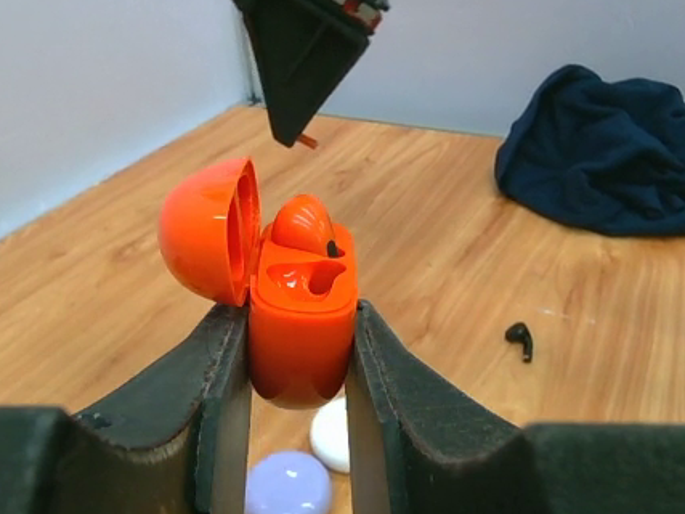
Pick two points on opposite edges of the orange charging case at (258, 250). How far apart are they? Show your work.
Actual span ≈ 4.8 cm
Edges: (201, 170), (346, 372)
Apparent span = √((346 - 201)² + (372 - 170)²) = 249 px
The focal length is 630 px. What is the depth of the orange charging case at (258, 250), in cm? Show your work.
Depth = focal length · actual span / apparent span = 630 · 4.8 / 249 = 12.1 cm
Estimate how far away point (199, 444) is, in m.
0.072
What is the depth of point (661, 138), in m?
0.558
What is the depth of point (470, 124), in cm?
84.9
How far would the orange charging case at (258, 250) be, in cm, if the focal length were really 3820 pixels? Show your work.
Depth = focal length · actual span / apparent span = 3820 · 4.8 / 249 = 73.6 cm
